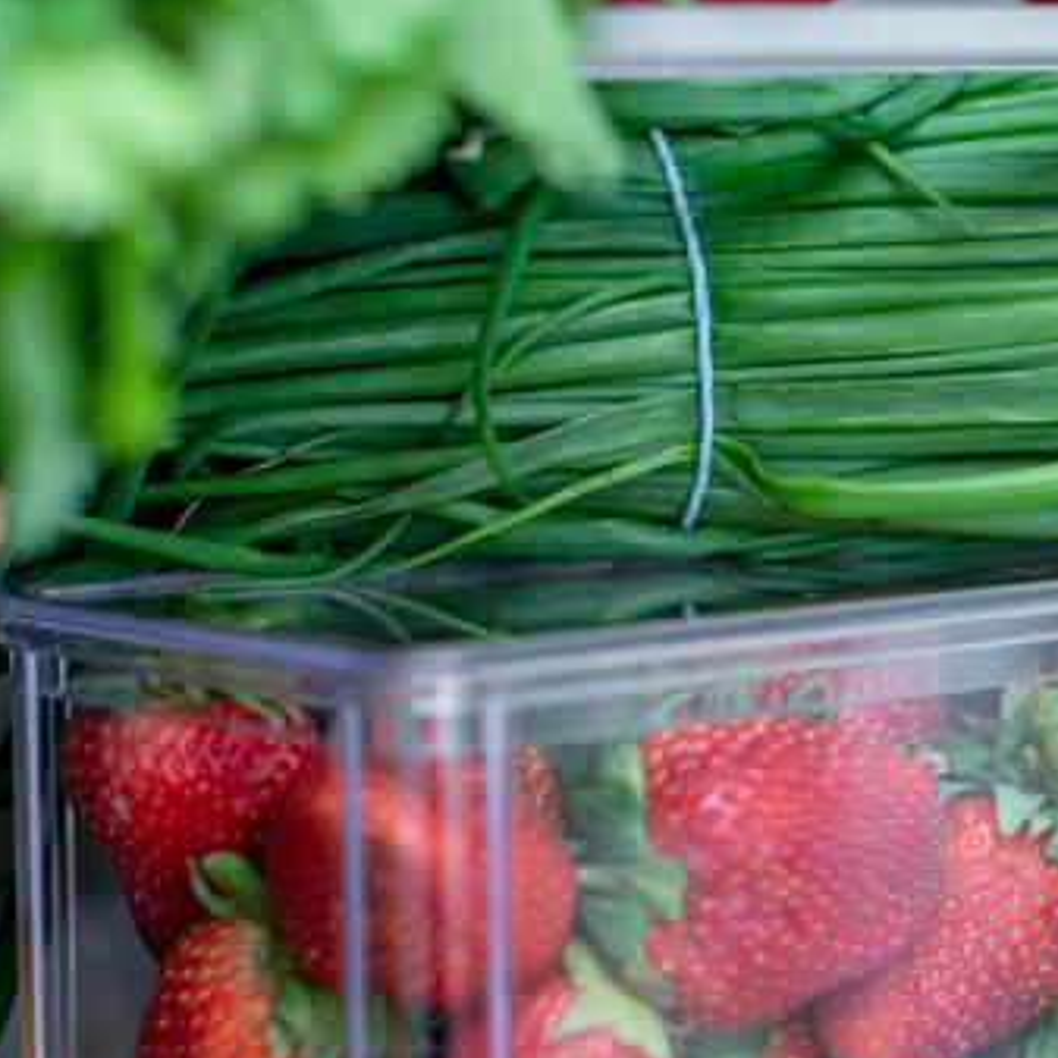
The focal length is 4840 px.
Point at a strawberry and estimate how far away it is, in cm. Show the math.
Pixel: (755, 861)
Endpoints: (585, 877), (940, 846)
Size in pixels = sqrt((940 - 585)^2 + (877 - 846)^2) = 356 px
True size: about 4.6 cm
Distance from the camera = focal length * true size / size in pixels = 4840 * 4.6 / 356 = 62.5 cm
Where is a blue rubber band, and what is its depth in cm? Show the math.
Pixel: (695, 328)
Endpoints: (667, 133), (698, 525)
Size in pixels = sqrt((698 - 667)^2 + (525 - 133)^2) = 393 px
True size: about 5.3 cm
Distance from the camera = focal length * true size / size in pixels = 4840 * 5.3 / 393 = 65.3 cm
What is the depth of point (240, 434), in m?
0.657
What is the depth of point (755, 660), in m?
0.623
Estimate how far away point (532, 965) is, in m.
0.609
